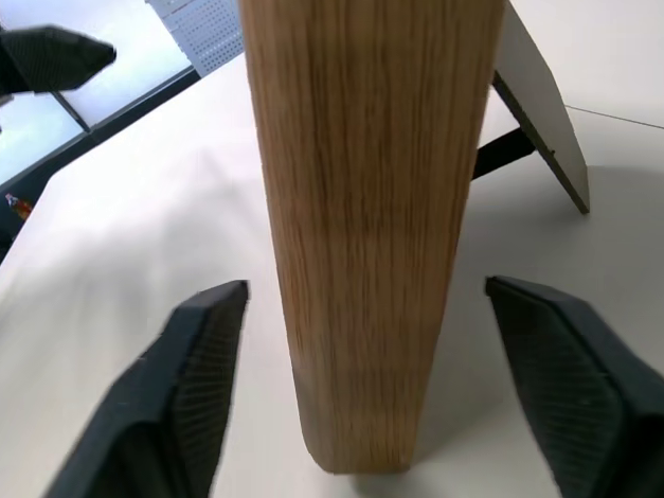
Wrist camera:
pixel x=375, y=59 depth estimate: 62 mm
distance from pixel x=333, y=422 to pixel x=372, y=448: 16 mm
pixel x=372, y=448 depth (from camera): 113 mm
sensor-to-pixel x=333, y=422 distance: 106 mm
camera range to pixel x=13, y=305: 326 mm
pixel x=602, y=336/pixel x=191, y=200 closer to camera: pixel x=602, y=336
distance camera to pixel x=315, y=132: 67 mm
